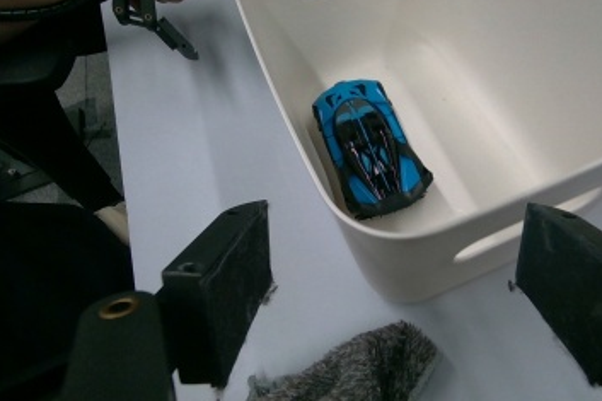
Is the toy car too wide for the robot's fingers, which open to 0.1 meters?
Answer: no
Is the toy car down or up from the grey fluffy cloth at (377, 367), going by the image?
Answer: up
